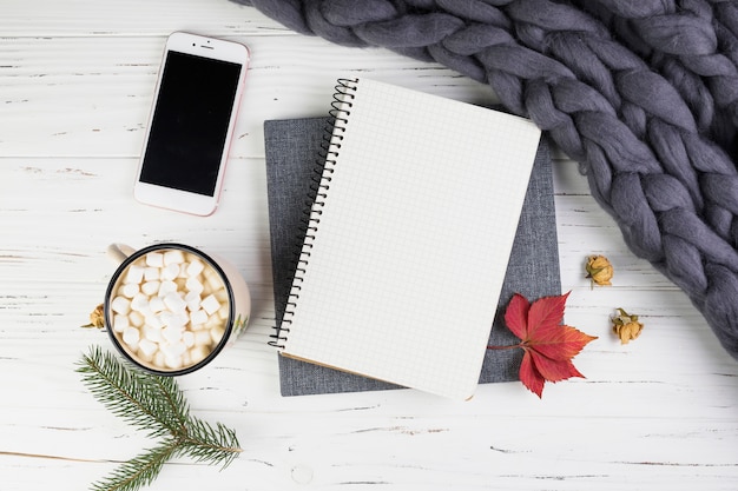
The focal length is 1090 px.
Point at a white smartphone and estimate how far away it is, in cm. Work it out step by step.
Location: (190, 124)
Edges: (171, 208), (211, 39)
Apparent size = √((211 − 171)² + (208 − 39)²) = 174 px
Physical size ≈ 13.5 cm
Distance = focal length × physical size ÷ apparent size = 1090 × 13.5 ÷ 174 = 84.6 cm
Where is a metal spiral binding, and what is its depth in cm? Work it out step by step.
Location: (316, 197)
Edges: (278, 347), (349, 79)
Apparent size = √((349 − 278)² + (347 − 79)²) = 277 px
Physical size ≈ 20.9 cm
Distance = focal length × physical size ÷ apparent size = 1090 × 20.9 ÷ 277 = 82.2 cm
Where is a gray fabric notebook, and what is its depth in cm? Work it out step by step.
Location: (290, 236)
Edges: (269, 219), (559, 292)
Apparent size = √((559 − 269)² + (292 − 219)²) = 299 px
Physical size ≈ 22.8 cm
Distance = focal length × physical size ÷ apparent size = 1090 × 22.8 ÷ 299 = 83.1 cm
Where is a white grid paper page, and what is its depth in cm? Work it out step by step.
Location: (414, 239)
Edges: (376, 376), (452, 100)
Apparent size = √((452 − 376)² + (376 − 100)²) = 286 px
Physical size ≈ 21.4 cm
Distance = focal length × physical size ÷ apparent size = 1090 × 21.4 ÷ 286 = 81.6 cm
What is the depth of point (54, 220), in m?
0.86
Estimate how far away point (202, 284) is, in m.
0.78
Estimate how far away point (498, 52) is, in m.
0.80
